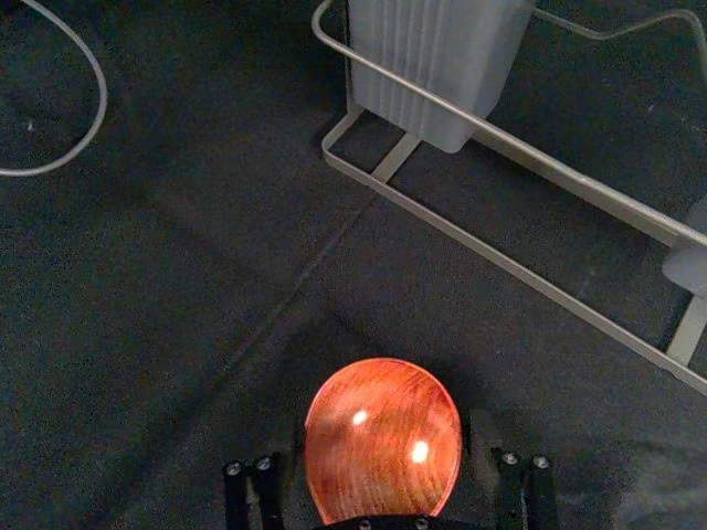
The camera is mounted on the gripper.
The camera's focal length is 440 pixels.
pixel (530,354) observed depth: 19.9 cm
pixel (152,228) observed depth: 22.9 cm
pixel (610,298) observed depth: 21.0 cm
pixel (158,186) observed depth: 23.9 cm
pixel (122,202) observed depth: 23.6 cm
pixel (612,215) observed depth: 22.8 cm
